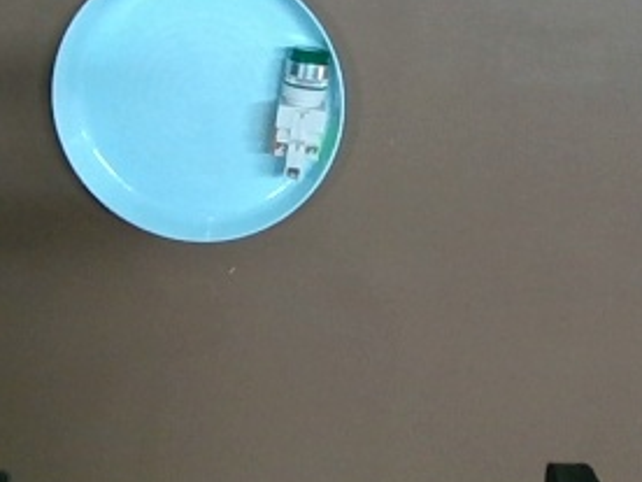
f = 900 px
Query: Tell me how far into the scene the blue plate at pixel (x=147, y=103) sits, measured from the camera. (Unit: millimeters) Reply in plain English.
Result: Looks like 581 mm.
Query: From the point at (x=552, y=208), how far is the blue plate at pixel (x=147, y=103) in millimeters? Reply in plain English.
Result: About 278 mm apart.
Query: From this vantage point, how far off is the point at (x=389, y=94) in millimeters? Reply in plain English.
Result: Close to 580 mm.
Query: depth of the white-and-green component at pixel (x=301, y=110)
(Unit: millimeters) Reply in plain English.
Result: 550 mm.
